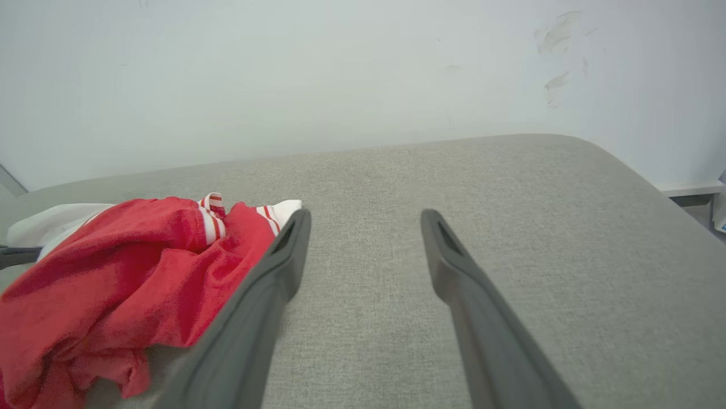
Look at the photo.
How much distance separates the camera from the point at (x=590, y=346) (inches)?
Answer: 7.3
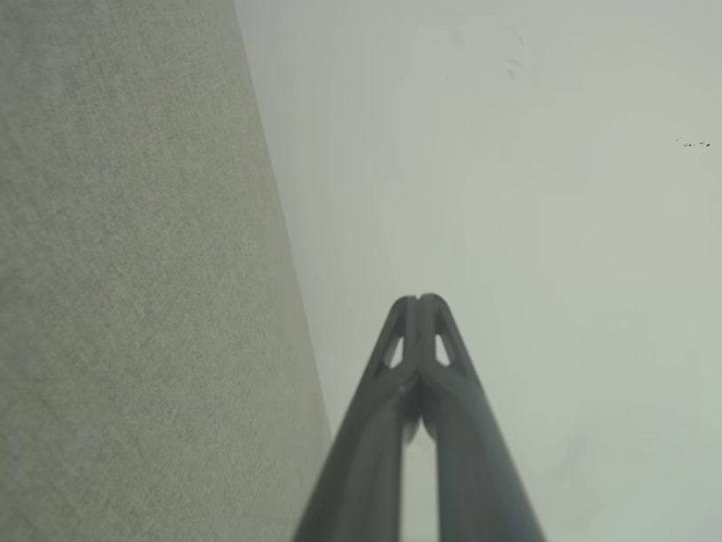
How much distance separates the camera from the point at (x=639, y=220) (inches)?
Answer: 22.8
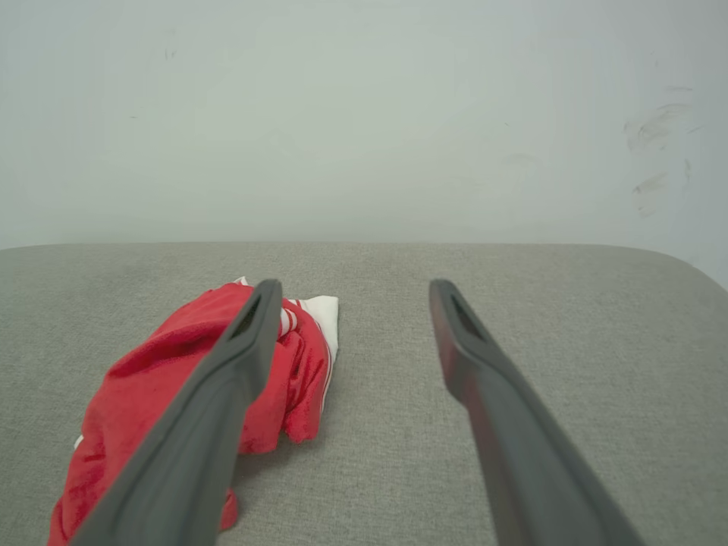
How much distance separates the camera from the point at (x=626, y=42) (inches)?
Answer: 19.4
